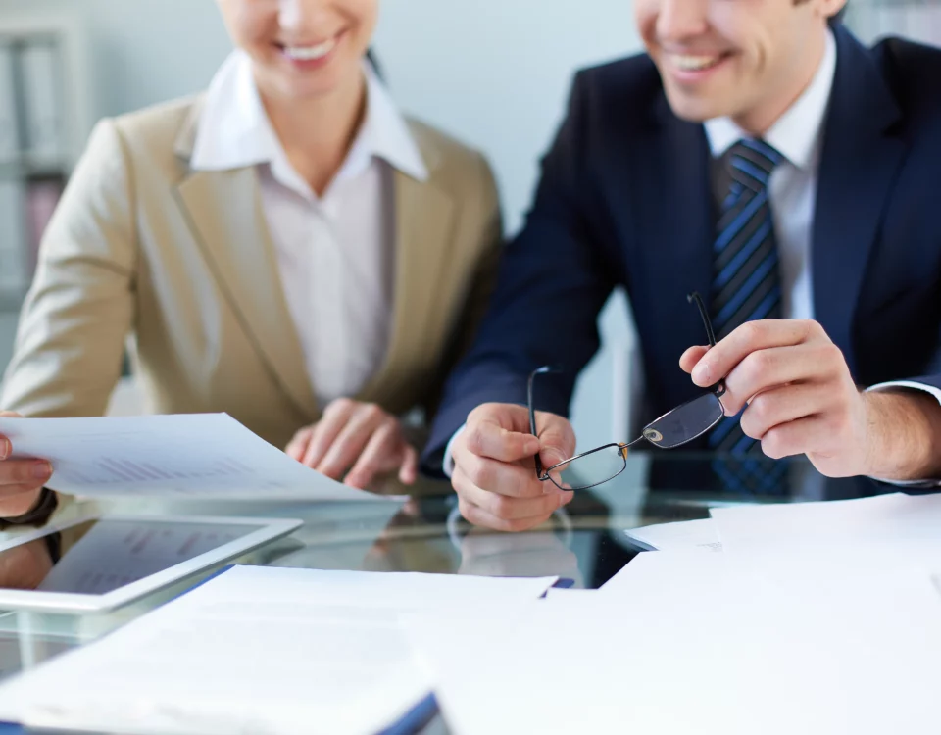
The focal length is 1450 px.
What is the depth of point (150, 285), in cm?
122.5
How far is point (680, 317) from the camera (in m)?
1.21
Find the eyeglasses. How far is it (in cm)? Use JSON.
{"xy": [653, 432], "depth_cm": 85.2}
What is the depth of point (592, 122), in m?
1.27
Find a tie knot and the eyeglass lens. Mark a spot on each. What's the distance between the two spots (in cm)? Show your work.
Tie knot: at (752, 163), depth ≈ 117.6 cm
Eyeglass lens: at (590, 469), depth ≈ 106.8 cm
Difference across the image ≈ 27.9 cm
Depth difference = 117.6 - 106.8 = 10.8 cm
Distance = √(difference across the image² + depth difference²) = √(27.9² + 10.8²) = 29.9 cm
